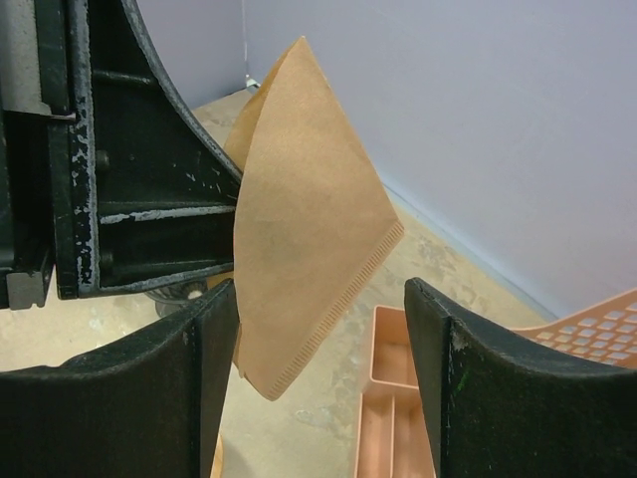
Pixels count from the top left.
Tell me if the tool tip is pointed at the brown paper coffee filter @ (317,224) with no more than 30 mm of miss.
yes
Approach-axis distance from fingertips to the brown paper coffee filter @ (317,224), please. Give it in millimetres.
16
